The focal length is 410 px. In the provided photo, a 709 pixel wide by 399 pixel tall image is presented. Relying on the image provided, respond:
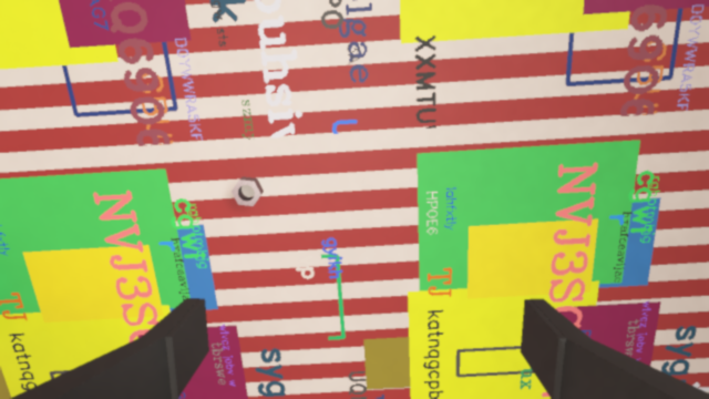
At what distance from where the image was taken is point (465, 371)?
30.2cm

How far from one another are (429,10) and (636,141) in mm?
152

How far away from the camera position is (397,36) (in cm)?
23.9

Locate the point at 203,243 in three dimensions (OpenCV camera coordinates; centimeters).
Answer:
(-10.0, 2.9, 27.4)

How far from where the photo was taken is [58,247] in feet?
0.901

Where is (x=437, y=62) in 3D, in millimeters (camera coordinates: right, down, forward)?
(49, -80, 243)

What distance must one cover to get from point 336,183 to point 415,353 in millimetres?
138

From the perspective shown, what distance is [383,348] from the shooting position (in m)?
0.297

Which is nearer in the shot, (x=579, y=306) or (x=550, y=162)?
(x=550, y=162)

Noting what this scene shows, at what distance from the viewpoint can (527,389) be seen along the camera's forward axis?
1.007 ft

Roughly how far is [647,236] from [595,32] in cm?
13.7

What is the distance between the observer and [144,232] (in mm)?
272

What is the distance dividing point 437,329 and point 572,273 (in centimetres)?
10.0

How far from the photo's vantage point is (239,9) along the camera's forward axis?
0.770 ft

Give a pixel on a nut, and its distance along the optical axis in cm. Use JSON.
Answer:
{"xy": [244, 198], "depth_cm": 26.0}

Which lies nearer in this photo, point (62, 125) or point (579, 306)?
point (62, 125)

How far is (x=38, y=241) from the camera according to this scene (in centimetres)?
27.3
